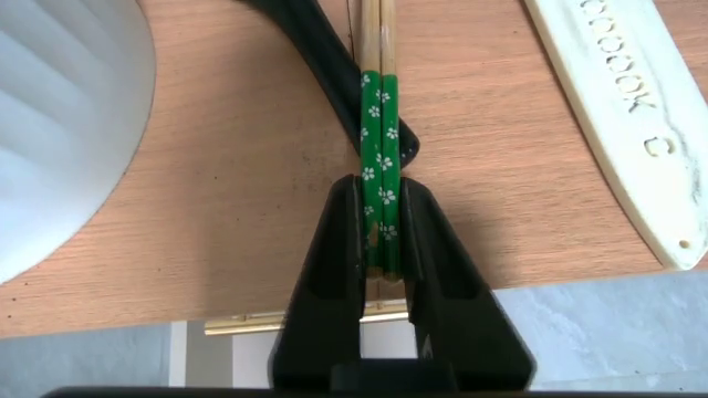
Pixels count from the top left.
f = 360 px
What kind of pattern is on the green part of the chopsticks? It has a pattern of small white flowers.
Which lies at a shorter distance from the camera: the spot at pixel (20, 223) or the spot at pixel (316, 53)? the spot at pixel (20, 223)
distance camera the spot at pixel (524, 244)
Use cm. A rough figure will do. approximately 15 cm
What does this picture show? A black two-fingered gripper holds green-ended chopsticks over a wooden surface, with a black handle beneath them, a white rounded object on the left and a white handle with raised lettering on the right.
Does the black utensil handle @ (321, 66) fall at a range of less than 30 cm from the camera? yes
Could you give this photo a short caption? A black gripper closes on a pair of chopsticks above a wooden surface.
